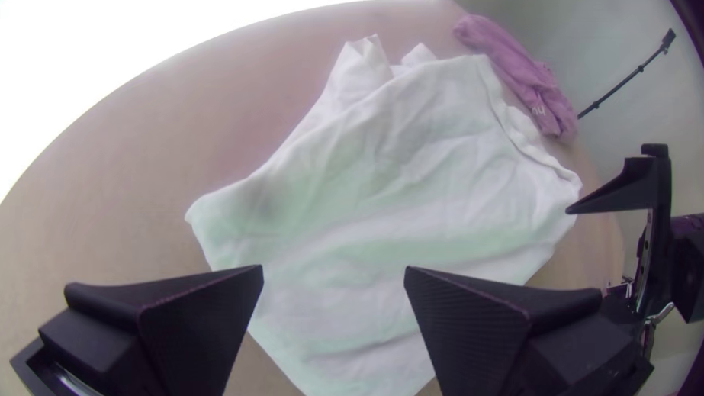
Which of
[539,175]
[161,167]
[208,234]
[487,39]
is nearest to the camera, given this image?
[208,234]

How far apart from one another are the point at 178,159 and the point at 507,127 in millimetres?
289

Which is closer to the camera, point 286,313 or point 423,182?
point 286,313

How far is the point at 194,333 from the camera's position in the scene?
0.181 ft

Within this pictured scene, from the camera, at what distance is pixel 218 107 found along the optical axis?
0.187 meters

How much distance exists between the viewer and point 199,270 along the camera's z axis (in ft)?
0.473

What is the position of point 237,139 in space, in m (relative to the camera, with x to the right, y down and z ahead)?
(-0.086, -0.045, 0.183)

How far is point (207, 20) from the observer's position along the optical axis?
0.229 m

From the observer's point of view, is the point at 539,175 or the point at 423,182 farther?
the point at 539,175

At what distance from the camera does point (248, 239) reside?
5.38 inches

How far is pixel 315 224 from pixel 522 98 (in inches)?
15.67

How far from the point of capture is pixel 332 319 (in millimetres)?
142

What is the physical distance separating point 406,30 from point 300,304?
0.356 metres

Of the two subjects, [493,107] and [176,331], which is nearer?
[176,331]

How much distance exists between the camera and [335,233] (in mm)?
152

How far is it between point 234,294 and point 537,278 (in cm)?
29.5

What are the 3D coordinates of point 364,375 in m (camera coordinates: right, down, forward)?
(0.009, 0.107, 0.133)

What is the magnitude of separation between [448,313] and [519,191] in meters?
0.160

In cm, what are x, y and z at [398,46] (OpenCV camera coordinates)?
(6.1, -18.8, 28.5)

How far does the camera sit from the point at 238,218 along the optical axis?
133 millimetres

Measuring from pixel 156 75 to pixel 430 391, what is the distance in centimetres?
36.7

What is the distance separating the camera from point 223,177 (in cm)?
17.0

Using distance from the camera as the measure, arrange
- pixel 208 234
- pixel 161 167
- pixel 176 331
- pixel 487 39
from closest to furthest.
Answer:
pixel 176 331, pixel 208 234, pixel 161 167, pixel 487 39
